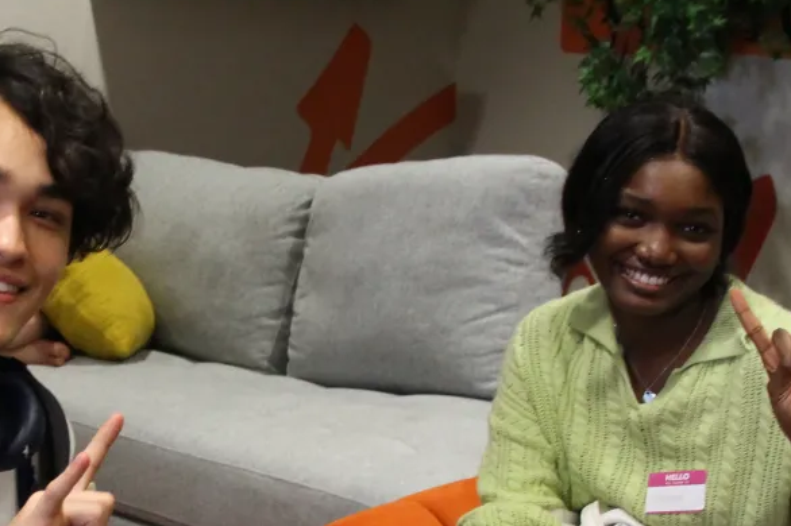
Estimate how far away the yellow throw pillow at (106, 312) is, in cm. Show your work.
Edge pixels: (67, 267), (146, 346)
Real span ≈ 24.4 cm
Span in pixels = sqrt((146 - 67)^2 + (346 - 267)^2) = 112 px
Focal length ≈ 1800 px
Depth = focal length * real span / span in pixels = 1800 * 24.4 / 112 = 392.1 cm
